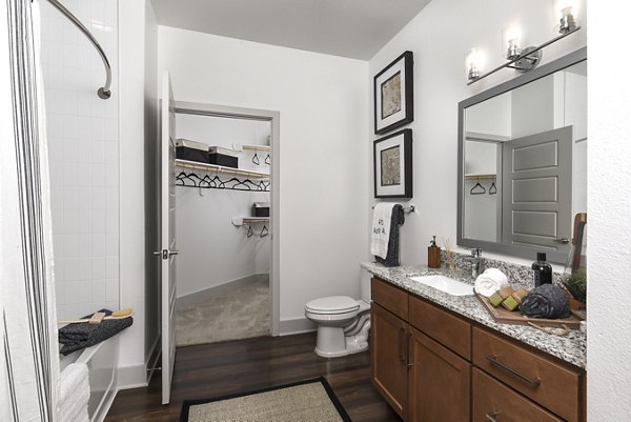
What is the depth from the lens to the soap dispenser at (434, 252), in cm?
210.2
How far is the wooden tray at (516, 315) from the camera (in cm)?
107.7
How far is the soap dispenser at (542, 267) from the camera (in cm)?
130.6
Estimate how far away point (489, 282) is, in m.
1.349
